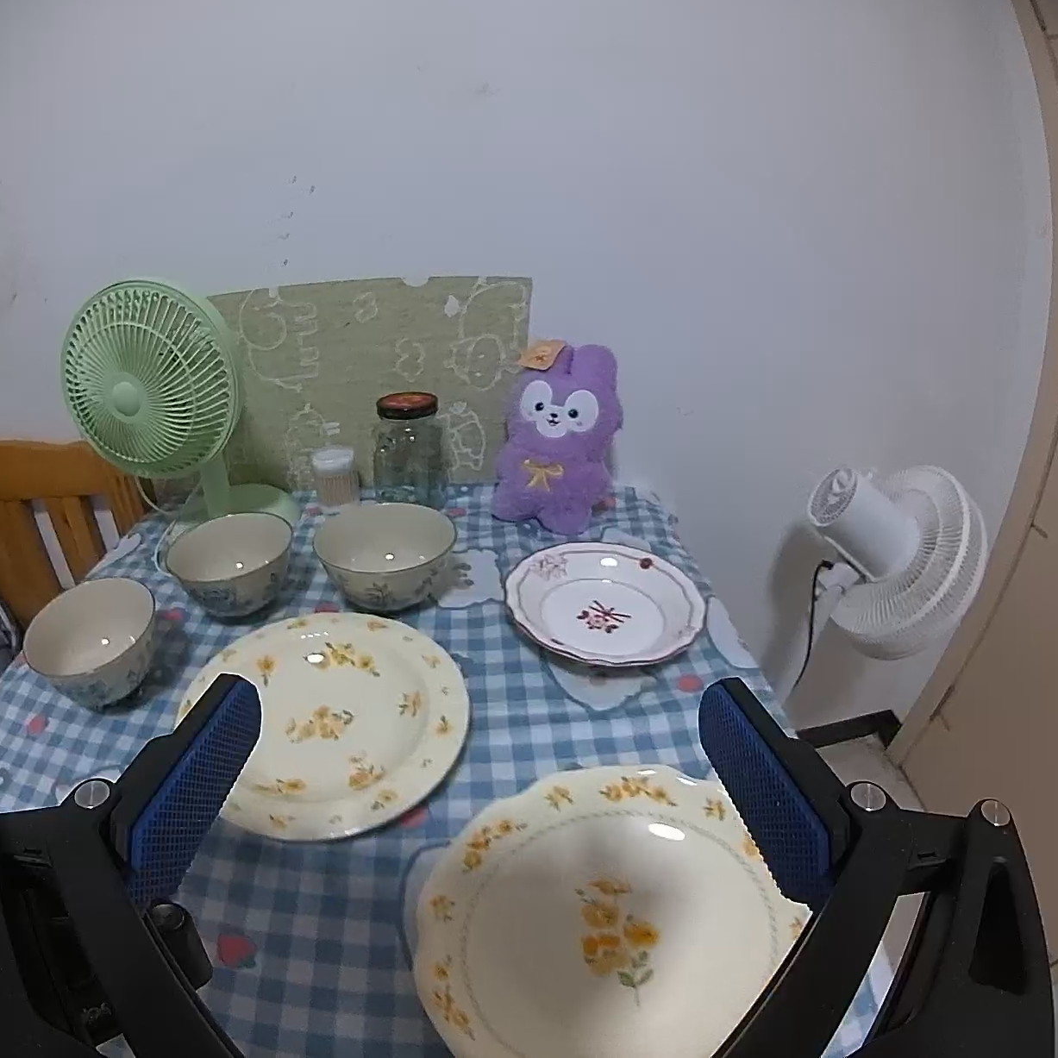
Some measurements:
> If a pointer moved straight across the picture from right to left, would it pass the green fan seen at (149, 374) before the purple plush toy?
no
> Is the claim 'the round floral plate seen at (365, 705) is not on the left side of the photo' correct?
no
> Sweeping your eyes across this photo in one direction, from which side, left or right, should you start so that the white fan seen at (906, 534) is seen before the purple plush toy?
right
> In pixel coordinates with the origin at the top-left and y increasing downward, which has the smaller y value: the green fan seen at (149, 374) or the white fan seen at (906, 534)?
the green fan
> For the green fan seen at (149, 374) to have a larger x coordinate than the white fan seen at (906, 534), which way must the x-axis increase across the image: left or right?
left
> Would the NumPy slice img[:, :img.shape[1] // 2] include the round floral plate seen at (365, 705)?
yes
